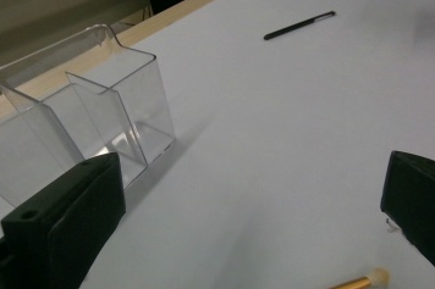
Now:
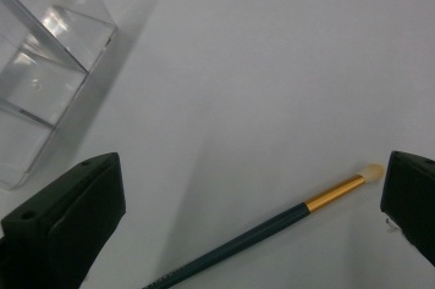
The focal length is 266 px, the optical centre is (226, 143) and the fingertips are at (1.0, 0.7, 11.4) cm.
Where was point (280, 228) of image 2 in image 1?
out of view
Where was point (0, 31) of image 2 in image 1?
[100, 131]
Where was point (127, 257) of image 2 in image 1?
out of view
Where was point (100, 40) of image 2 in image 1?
[161, 146]
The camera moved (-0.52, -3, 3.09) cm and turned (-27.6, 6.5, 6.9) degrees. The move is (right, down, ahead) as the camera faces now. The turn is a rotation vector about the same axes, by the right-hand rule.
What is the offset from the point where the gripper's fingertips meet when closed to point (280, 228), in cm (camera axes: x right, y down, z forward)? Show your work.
In image 1: out of view, so can't triangulate
Estimated depth ~ 14.4 cm
Right of the camera = (x - centre x) * depth / focal length = (280 - 226) * 14.4 / 266 = 2.9 cm
Down from the camera = (y - centre y) * depth / focal length = (228 - 143) * 14.4 / 266 = 4.6 cm
From the fingertips = (right, down, depth) - fingertips = (2.9, 4.6, 14.4) - (1.0, 0.7, 11.4) = (1.9, 3.9, 3.0) cm
Between the fingers? no
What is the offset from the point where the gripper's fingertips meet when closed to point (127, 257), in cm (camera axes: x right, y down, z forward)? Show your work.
In image 1: out of view, so can't triangulate
Estimated depth ~ 14.5 cm
Right of the camera = (x - centre x) * depth / focal length = (127 - 226) * 14.5 / 266 = -5.4 cm
Down from the camera = (y - centre y) * depth / focal length = (257 - 143) * 14.5 / 266 = 6.2 cm
From the fingertips = (right, down, depth) - fingertips = (-5.4, 6.2, 14.5) - (1.0, 0.7, 11.4) = (-6.4, 5.5, 3.1) cm
Between the fingers? no
